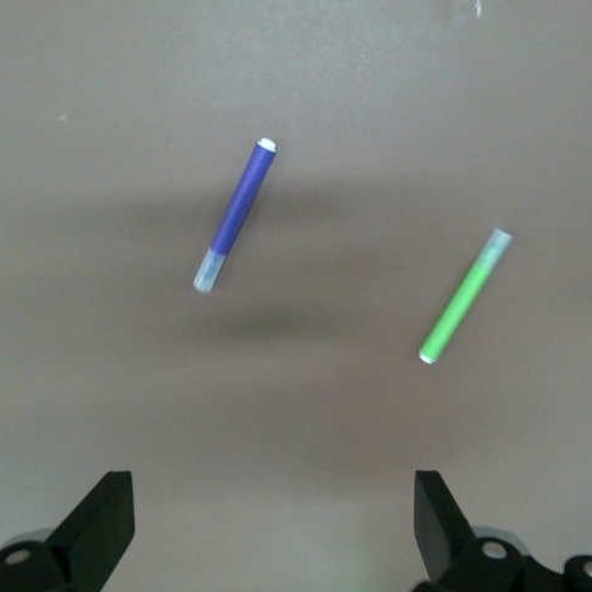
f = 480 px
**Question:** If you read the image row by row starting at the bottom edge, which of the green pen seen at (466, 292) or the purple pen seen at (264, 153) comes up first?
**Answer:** the green pen

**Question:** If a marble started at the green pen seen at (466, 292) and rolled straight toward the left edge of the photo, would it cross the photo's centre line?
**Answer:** yes

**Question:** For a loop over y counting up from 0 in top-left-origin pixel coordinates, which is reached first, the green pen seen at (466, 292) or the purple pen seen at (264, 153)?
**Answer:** the purple pen

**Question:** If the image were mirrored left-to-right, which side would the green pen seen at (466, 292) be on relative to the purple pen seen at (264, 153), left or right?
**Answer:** left

